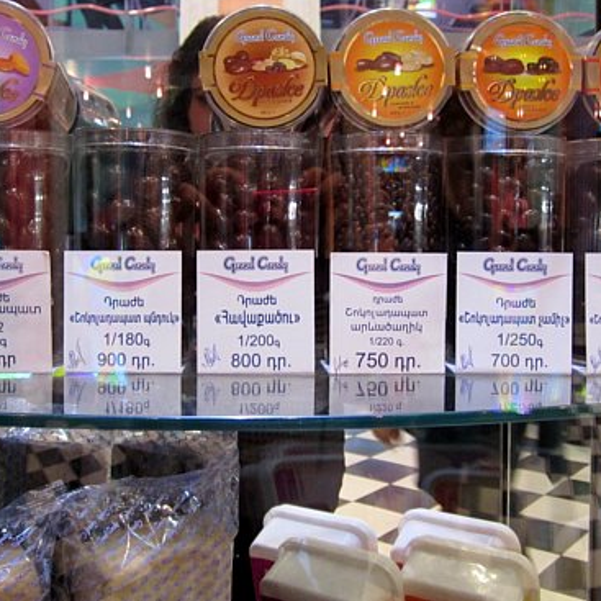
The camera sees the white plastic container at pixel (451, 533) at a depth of 80.4 centimetres.
